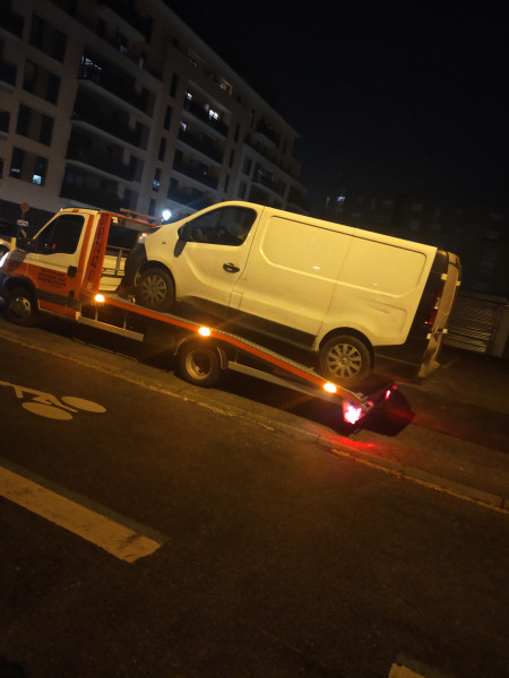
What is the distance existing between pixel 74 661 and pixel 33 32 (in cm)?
3582

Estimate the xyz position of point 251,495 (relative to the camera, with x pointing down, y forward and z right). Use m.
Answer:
(1.42, 4.73, -0.03)

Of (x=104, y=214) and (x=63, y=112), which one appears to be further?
(x=63, y=112)

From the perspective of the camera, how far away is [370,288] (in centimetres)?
658

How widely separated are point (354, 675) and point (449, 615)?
107cm

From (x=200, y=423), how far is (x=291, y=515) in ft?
7.54

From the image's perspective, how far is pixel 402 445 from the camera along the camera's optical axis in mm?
7430

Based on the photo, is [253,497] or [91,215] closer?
[253,497]

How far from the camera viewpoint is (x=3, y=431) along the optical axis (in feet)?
16.7

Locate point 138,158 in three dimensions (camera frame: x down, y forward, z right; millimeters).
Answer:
(-13877, 40062, -8918)

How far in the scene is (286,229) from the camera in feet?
23.1

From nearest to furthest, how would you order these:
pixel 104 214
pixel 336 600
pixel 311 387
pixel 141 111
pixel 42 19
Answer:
pixel 336 600
pixel 311 387
pixel 104 214
pixel 42 19
pixel 141 111

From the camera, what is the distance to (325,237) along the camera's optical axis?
681 centimetres

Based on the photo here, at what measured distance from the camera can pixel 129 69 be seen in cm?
3694

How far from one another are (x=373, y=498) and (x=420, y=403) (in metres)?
5.52

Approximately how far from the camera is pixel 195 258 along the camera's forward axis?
7.70 m

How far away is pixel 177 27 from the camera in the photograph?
40500 mm

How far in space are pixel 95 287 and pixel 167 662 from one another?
6855mm

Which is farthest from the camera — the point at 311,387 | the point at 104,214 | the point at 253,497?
the point at 104,214

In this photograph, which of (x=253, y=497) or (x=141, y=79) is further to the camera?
(x=141, y=79)

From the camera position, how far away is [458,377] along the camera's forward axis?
13445 millimetres

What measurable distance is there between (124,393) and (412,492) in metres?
3.88

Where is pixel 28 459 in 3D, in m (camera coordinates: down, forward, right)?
(1.06, 4.59, -1.99)
